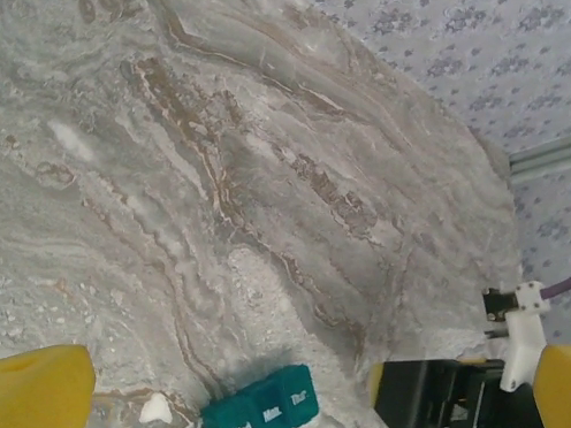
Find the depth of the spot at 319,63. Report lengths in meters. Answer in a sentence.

The spot at 319,63 lies at roughly 0.480 meters from the camera.

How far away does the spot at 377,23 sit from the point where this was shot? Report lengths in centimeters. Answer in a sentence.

The spot at 377,23 has a depth from the camera of 53.9 centimeters.

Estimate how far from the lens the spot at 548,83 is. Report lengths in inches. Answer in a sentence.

The z-distance from the camera to the spot at 548,83 is 24.3 inches.

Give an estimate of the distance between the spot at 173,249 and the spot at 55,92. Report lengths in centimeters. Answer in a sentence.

The distance separating the spot at 173,249 and the spot at 55,92 is roughly 12.7 centimeters.

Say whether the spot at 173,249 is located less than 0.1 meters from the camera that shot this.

no

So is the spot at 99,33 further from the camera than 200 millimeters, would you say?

yes

